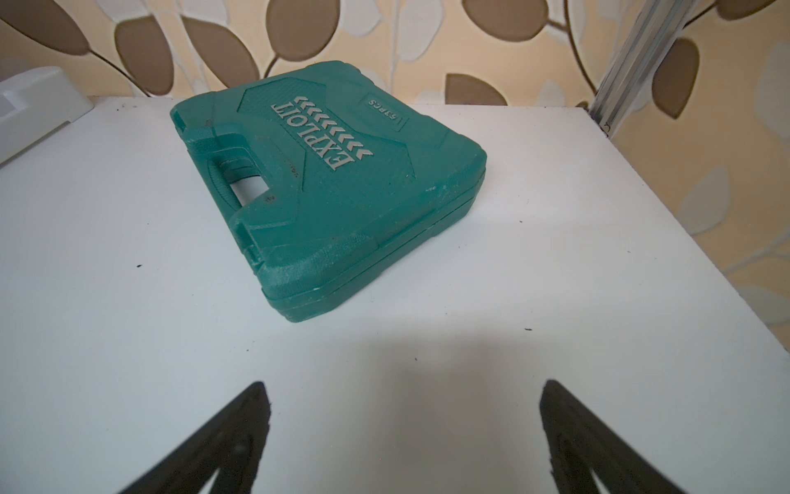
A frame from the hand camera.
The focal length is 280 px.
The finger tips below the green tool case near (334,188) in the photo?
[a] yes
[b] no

a

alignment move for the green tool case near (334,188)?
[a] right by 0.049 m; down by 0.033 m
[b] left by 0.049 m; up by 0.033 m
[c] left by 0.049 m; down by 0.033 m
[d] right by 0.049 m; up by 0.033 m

b

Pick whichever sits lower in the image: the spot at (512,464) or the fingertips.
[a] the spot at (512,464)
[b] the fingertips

a

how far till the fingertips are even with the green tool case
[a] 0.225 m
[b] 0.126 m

b

